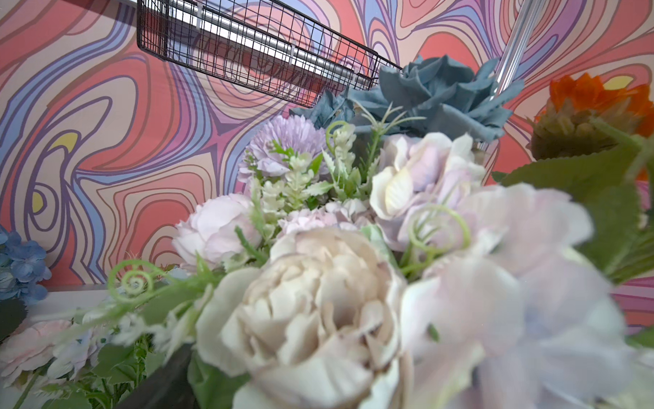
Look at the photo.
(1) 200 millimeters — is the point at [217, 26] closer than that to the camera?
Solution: No
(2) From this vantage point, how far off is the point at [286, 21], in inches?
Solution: Approximately 17.9 inches
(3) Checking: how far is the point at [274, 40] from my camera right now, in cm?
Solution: Approximately 41.1 centimeters
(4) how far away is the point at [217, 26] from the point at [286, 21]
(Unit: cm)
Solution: Approximately 13.9 centimeters
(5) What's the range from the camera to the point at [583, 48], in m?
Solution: Approximately 0.536 meters
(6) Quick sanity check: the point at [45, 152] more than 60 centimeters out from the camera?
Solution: No
